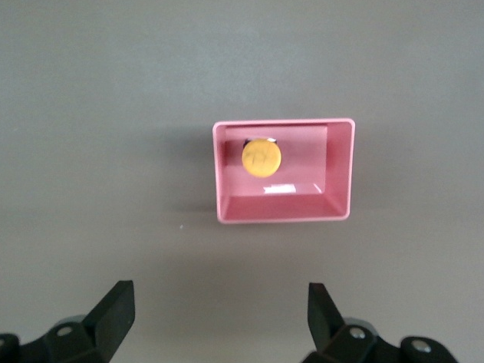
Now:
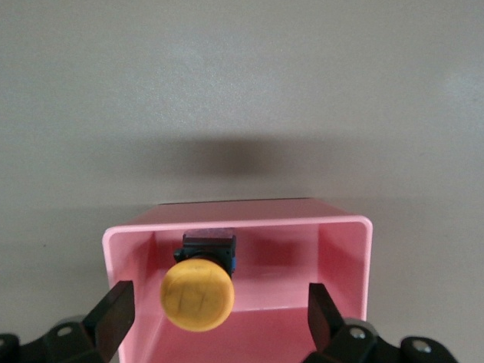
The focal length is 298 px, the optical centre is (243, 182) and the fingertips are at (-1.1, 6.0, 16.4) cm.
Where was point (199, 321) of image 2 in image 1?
[262, 170]
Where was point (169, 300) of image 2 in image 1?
[247, 158]
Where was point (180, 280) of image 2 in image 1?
[253, 147]
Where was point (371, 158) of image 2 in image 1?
[362, 97]
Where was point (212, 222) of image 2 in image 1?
[268, 120]
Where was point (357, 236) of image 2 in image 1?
[346, 132]
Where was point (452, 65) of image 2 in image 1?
[414, 36]
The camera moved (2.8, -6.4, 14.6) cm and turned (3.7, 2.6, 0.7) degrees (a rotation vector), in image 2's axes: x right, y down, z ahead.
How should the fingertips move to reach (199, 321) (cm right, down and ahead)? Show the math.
Same point in image 1: (262, 170)
Lens distortion: small
With the camera's turn undone = (262, 170) rotated by (-3.7, -2.6, -0.7) degrees = (248, 189)
Parallax in y = 189 - 321 = -132 px
Pixels from centre = 189 - 182 = 7 px
Depth = (focal length * move down - pixels from centre * move ahead) / parallax = (298 * (-6.4) - 7 * 14.6) / (-132) = (-1907.2 - 102.2) / (-132) = -2009.4 / (-132) = 15.2 cm
Right of the camera = (x - centre x) * depth / focal length = (199 - 243) * 15.2 / 298 = -2.2 cm
Down from the camera = (y - centre y) * depth / focal length = (321 - 182) * 15.2 / 298 = 7.1 cm
Offset = (right, down, depth) - fingertips = (-2.2, 7.1, 15.2) - (-1.1, 6.0, 16.4) = (-1.1, 1.1, -1.2) cm
Between the fingers? maybe
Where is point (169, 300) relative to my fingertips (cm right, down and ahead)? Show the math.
Same point in image 1: (247, 158)
Lens distortion: small
With the camera's turn undone = (247, 158) rotated by (-3.7, -2.6, -0.7) degrees = (233, 177)
Parallax in y = 177 - 300 = -123 px
Pixels from centre = 177 - 182 = -5 px
Depth = (focal length * move down - pixels from centre * move ahead) / parallax = (298 * (-6.4) - (-5) * 14.6) / (-123) = (-1907.2 - (-73)) / (-123) = -1834.2 / (-123) = 14.9 cm
Right of the camera = (x - centre x) * depth / focal length = (169 - 243) * 14.9 / 298 = -3.7 cm
Down from the camera = (y - centre y) * depth / focal length = (300 - 182) * 14.9 / 298 = 5.9 cm
Offset = (right, down, depth) - fingertips = (-3.7, 5.9, 14.9) - (-1.1, 6.0, 16.4) = (-2.6, -0.1, -1.5) cm
Between the fingers? maybe
